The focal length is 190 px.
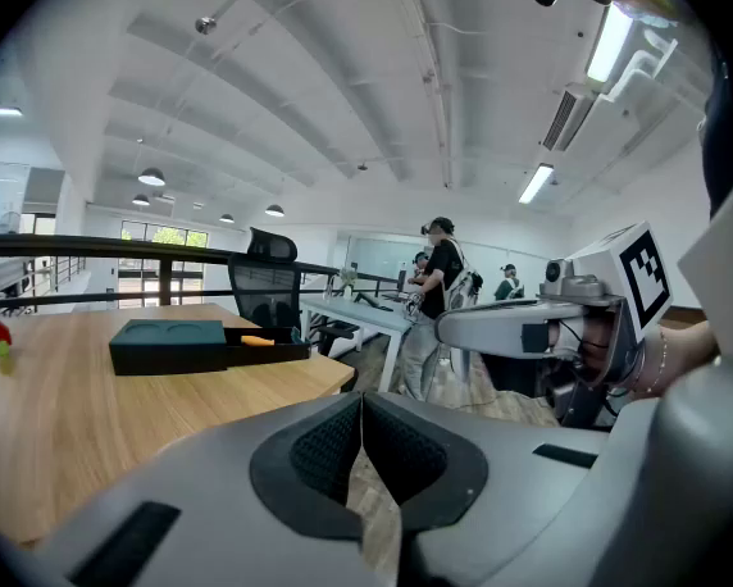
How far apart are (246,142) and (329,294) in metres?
4.317

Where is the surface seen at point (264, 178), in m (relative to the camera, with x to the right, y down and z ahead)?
(-2.817, -3.253, 4.608)

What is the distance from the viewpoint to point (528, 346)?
0.104m

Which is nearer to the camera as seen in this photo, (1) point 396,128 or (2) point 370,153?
(1) point 396,128

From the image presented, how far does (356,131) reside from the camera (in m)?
2.983

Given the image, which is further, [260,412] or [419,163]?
[419,163]

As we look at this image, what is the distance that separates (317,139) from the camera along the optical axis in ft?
10.922

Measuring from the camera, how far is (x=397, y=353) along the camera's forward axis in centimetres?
115.1

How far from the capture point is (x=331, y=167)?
4.236m

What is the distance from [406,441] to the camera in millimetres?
72

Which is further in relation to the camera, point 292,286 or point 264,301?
point 292,286

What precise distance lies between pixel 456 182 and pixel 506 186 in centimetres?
105.0

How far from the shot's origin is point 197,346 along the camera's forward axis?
0.979 ft

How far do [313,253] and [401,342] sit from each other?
4.786m

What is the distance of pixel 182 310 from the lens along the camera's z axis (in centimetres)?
58.4

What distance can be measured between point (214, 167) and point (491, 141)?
572.0cm

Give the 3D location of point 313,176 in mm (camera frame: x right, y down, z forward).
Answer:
(-1423, -3222, 4748)
